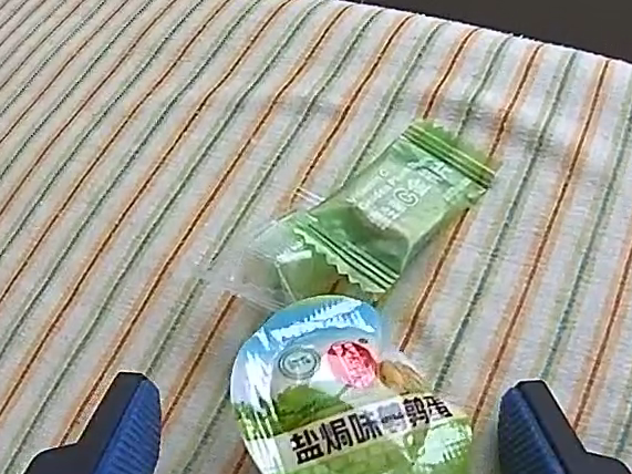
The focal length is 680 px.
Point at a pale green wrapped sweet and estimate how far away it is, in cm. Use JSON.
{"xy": [375, 216], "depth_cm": 14.3}
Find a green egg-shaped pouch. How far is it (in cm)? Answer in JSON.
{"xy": [359, 443], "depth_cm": 10.4}
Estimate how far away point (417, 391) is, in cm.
11.4
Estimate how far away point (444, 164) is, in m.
0.154
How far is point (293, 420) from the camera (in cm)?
10.6
